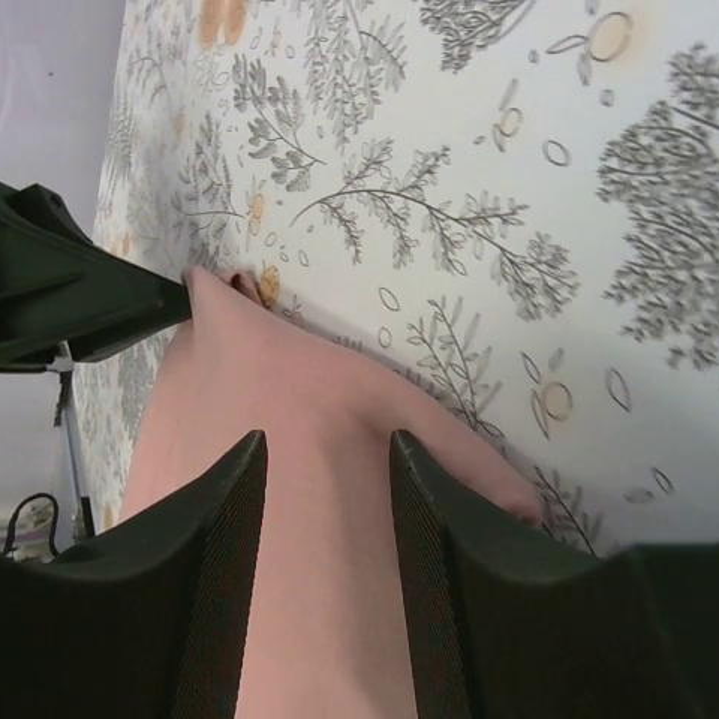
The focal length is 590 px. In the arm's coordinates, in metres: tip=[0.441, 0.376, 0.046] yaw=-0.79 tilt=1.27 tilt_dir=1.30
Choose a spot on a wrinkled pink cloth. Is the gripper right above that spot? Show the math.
Wrinkled pink cloth: pixel (327, 650)
Where the gripper would land: (382, 440)
Offset right in the image: about -0.020 m
Offset up in the image: about -0.059 m
Image right, in the arm's axes = (cos(yaw), sin(yaw)) = (cos(-0.79), sin(-0.79)) = (0.704, -0.710)
Image up, in the arm's axes = (-sin(yaw), cos(yaw)) = (0.710, 0.704)
Move = offset right * image right + offset up * image up = -0.020 * (0.704, -0.710) + (-0.059) * (0.710, 0.704) = (-0.056, -0.027) m
New position = tip + move = (0.441, 0.376) + (-0.056, -0.027) = (0.385, 0.349) m
Length of the move = sqrt((-0.056)^2 + (-0.027)^2) = 0.062 m
Lined up (within 0.02 m)? 0.062 >= 0.02, so no
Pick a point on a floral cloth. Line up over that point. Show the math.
Floral cloth: pixel (539, 205)
Where the gripper would land: (382, 440)
Offset right in the image: about 0.049 m
Offset up in the image: about 0.052 m
Image right, in the arm's axes = (cos(yaw), sin(yaw)) = (cos(-0.79), sin(-0.79)) = (0.704, -0.710)
Image up, in the arm's axes = (-sin(yaw), cos(yaw)) = (0.710, 0.704)
Move = offset right * image right + offset up * image up = 0.049 * (0.704, -0.710) + 0.052 * (0.710, 0.704) = (0.071, 0.002) m
New position = tip + move = (0.441, 0.376) + (0.071, 0.002) = (0.512, 0.378) m
Length of the move = sqrt(0.071^2 + 0.002^2) = 0.071 m
Lined up already (within 0.02 m)? 0.071 >= 0.02, so no
